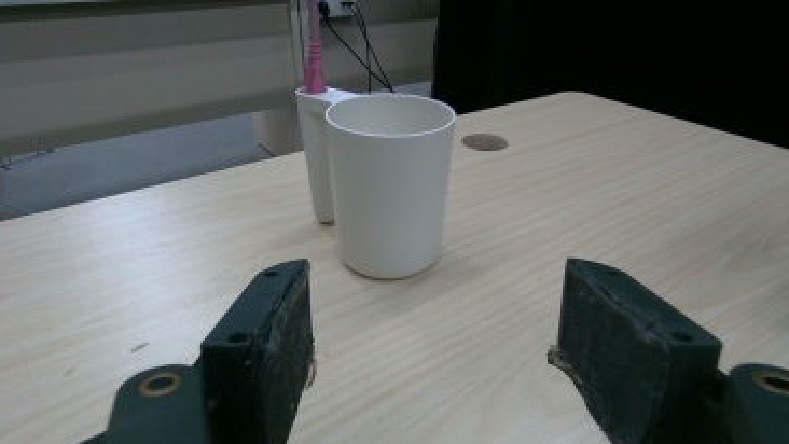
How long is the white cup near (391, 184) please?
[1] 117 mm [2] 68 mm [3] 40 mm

[1] 117 mm

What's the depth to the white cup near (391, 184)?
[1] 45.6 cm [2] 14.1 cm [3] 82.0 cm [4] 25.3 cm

[4] 25.3 cm

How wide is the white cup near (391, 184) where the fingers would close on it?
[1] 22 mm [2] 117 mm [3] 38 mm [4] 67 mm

[4] 67 mm

